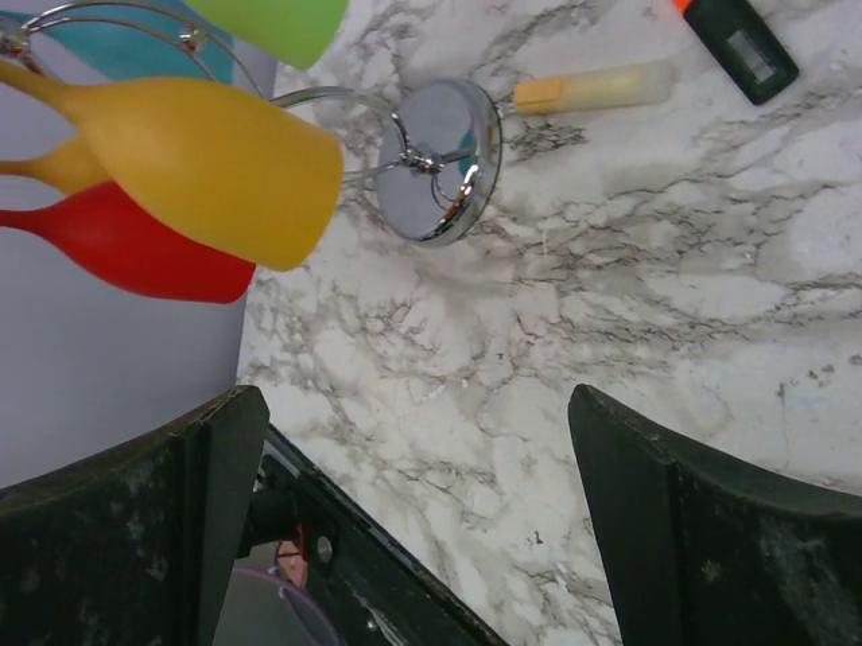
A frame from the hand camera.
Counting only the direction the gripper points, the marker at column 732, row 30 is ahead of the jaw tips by 22 cm.
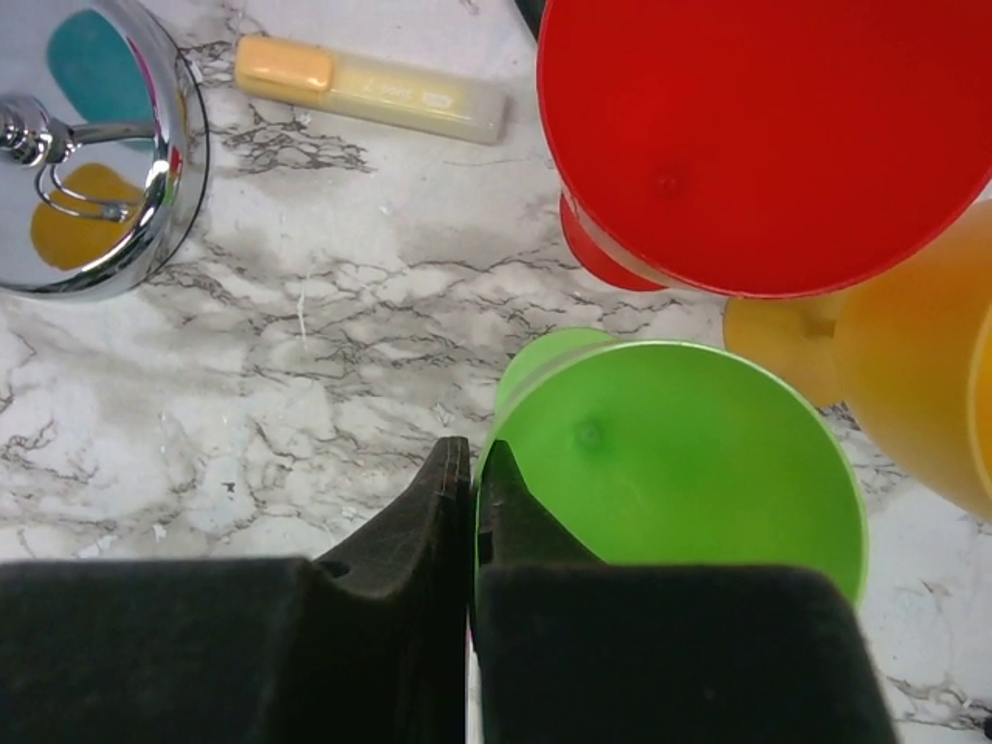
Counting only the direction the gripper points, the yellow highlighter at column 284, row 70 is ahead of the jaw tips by 18 cm.
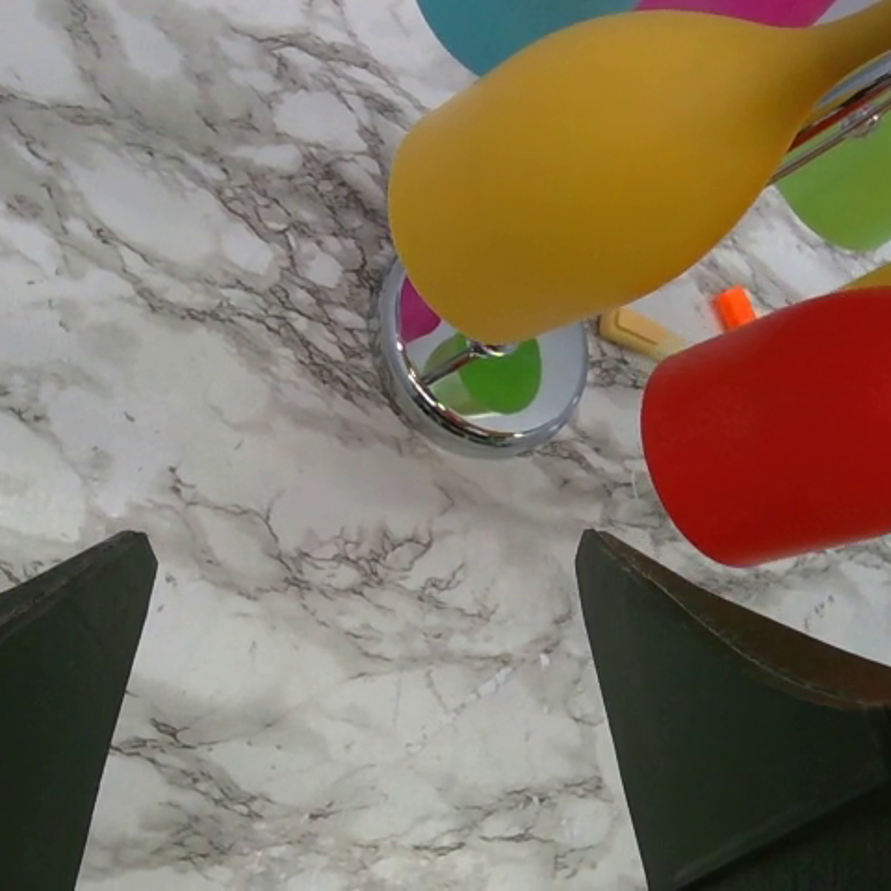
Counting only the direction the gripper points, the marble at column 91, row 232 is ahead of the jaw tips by 24 cm.
